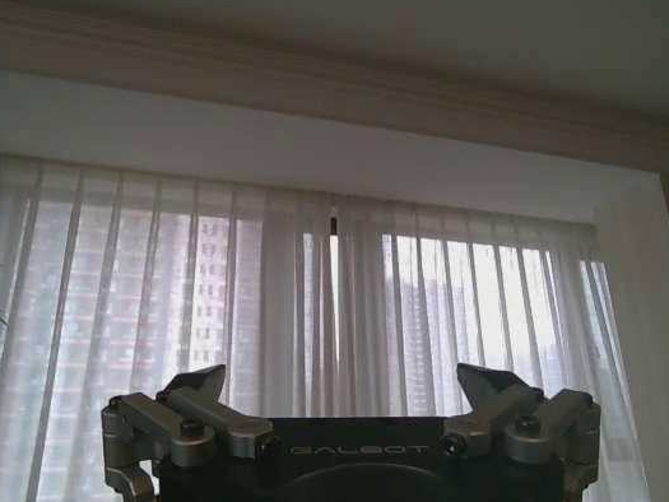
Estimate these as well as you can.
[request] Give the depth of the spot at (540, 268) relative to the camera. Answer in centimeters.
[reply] 308.3 centimeters.
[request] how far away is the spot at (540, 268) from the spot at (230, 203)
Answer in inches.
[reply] 74.3 inches.
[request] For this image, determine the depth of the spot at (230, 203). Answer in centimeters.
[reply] 258.6 centimeters.
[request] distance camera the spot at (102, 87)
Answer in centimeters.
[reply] 166.9 centimeters.
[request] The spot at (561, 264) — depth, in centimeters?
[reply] 314.3 centimeters.
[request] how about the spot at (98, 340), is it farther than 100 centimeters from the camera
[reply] Yes.
